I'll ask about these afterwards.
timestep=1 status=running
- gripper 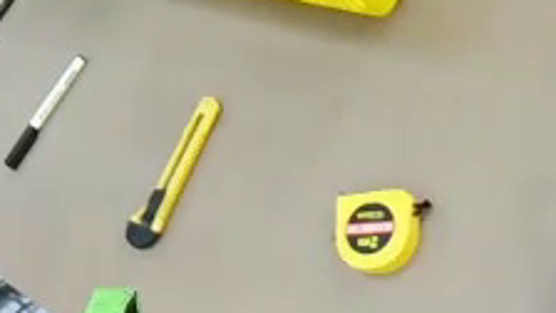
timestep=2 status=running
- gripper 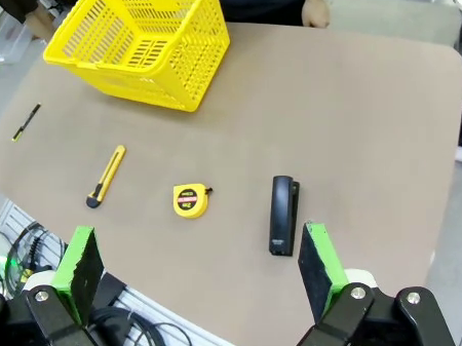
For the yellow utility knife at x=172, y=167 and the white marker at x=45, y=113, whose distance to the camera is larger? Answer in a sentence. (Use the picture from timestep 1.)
From the camera's viewpoint, the farther of the yellow utility knife at x=172, y=167 and the white marker at x=45, y=113 is the white marker.

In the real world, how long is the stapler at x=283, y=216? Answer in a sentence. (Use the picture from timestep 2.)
The object referred to as the stapler at x=283, y=216 is roughly 118 mm long.

